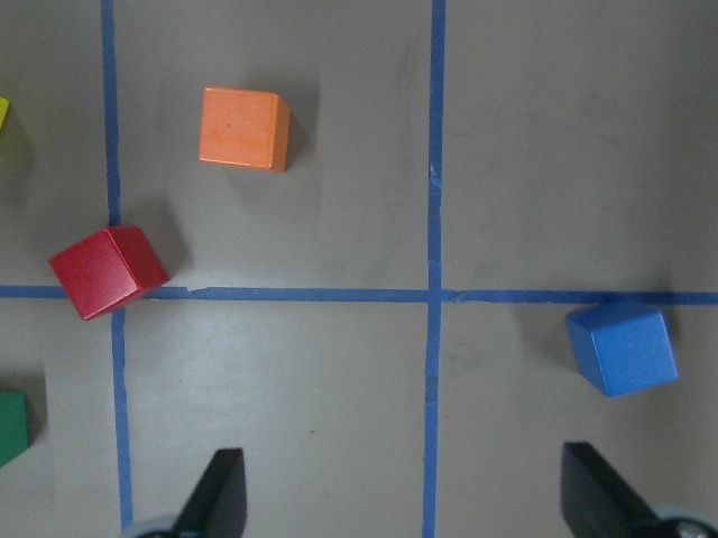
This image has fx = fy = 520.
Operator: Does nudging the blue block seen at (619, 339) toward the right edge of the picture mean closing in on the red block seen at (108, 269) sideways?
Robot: No.
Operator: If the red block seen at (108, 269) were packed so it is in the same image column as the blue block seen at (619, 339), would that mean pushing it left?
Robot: No.
